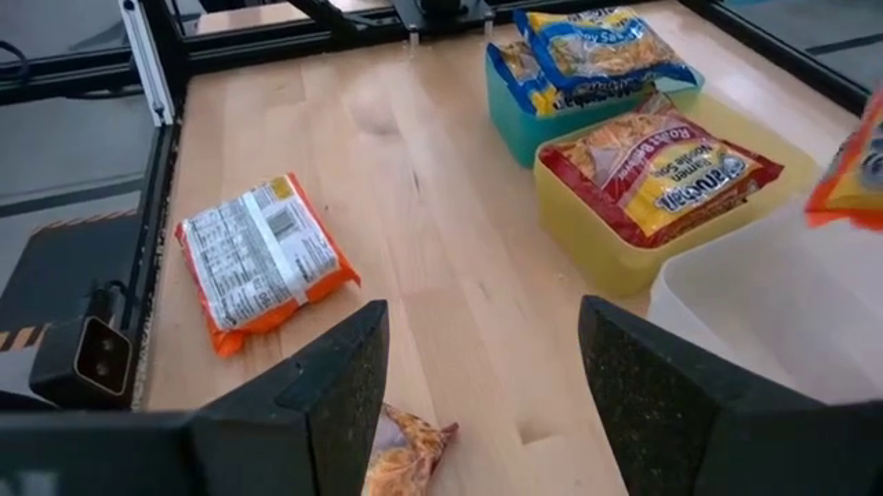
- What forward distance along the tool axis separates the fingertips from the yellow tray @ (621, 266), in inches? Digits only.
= 7.4
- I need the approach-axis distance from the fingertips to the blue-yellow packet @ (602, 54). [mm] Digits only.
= 322
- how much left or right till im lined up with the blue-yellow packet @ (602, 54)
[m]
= 0.128 to the right
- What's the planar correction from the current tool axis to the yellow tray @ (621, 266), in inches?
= 4.5 to the right / 2.5 down
